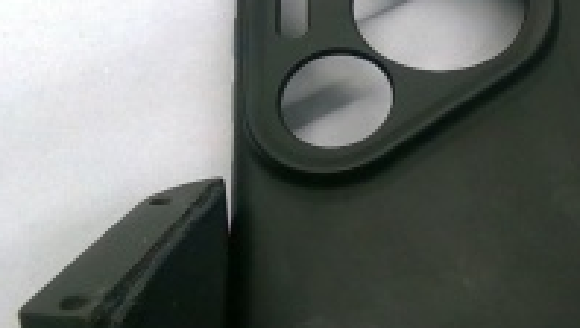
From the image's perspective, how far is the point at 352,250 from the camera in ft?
0.278

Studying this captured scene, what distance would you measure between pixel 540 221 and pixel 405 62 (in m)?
0.039

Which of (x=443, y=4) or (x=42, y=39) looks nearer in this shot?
(x=443, y=4)

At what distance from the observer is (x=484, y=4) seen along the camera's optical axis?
0.104m

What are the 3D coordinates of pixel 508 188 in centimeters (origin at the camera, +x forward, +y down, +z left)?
(8.3, 0.3, -3.0)

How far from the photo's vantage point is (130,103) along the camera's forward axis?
0.409ft

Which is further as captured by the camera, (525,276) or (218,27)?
(218,27)

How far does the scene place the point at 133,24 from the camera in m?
0.132

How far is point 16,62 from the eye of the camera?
13.3 cm

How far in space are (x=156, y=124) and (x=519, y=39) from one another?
0.066m

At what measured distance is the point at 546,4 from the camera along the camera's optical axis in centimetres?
9.1

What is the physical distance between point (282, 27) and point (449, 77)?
0.102 feet

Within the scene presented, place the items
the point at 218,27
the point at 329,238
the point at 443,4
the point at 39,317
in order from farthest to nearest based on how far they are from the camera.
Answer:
the point at 218,27 > the point at 443,4 > the point at 329,238 > the point at 39,317

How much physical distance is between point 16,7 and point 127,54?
0.026m

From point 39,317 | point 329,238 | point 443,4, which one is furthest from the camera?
point 443,4

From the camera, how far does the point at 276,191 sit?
9.1cm

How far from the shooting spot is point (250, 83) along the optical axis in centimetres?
9.7

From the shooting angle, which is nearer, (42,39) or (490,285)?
(490,285)

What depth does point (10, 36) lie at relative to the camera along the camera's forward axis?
0.447ft

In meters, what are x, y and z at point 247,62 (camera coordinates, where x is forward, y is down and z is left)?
(0.100, -0.015, 0.006)

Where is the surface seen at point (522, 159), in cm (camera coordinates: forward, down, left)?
(8.4, -0.1, -3.2)

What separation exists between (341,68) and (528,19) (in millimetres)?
31
